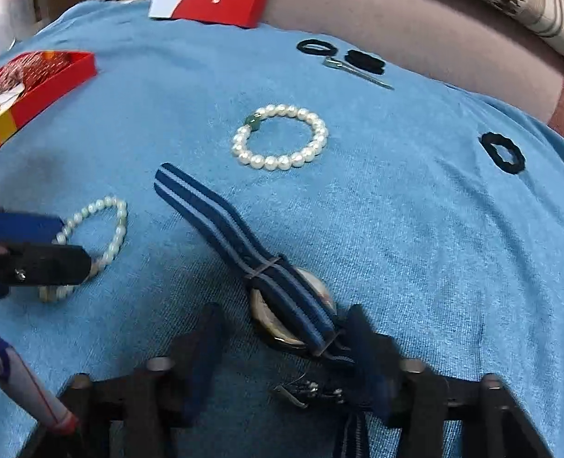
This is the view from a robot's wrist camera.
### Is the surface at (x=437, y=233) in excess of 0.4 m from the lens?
No

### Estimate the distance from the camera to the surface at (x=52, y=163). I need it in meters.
0.157 m

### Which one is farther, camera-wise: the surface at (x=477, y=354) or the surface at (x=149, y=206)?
The surface at (x=149, y=206)

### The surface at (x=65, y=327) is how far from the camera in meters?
0.098 m

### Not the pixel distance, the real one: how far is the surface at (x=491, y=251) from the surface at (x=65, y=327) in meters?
0.247 m

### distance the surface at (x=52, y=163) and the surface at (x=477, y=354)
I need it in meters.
0.300 m

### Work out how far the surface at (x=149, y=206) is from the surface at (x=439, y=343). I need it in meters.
0.169 m

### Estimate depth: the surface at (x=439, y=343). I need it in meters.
0.114 m

